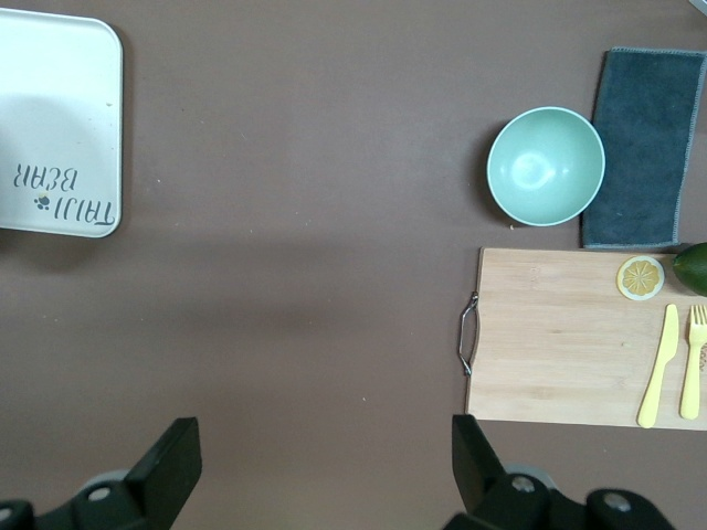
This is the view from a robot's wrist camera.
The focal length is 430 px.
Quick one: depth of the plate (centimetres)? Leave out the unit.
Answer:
52.8
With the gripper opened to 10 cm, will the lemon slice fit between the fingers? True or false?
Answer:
true
